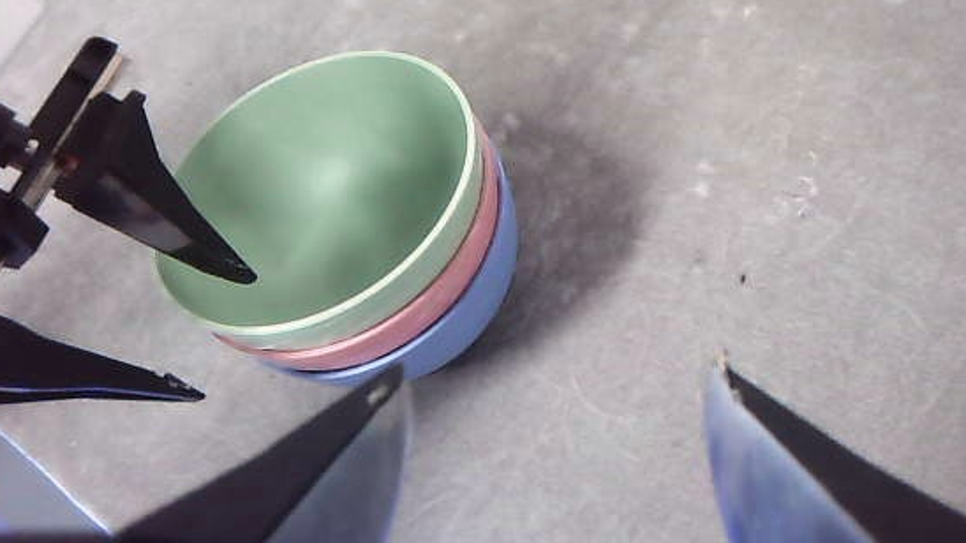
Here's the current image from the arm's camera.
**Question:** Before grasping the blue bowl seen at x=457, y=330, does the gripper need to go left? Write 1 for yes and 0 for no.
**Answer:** 1

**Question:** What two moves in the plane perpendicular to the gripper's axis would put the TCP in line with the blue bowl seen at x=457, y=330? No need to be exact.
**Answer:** To line the gripper up with the blue bowl seen at x=457, y=330 in its own frame, it should move 4 cm to the left and 9 cm down.

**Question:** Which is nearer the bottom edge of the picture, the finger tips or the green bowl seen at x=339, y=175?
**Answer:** The finger tips are nearer the bottom of the picture than the green bowl seen at x=339, y=175.

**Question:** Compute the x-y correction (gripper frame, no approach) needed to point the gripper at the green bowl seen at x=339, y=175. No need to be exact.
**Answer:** It's 11 cm to the left and 5 cm down in the gripper's frame.

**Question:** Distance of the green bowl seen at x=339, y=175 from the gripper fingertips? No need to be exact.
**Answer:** 31 cm from the fingertips.

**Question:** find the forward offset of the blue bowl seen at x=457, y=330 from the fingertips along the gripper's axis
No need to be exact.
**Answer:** The blue bowl seen at x=457, y=330 is 18 cm ahead.

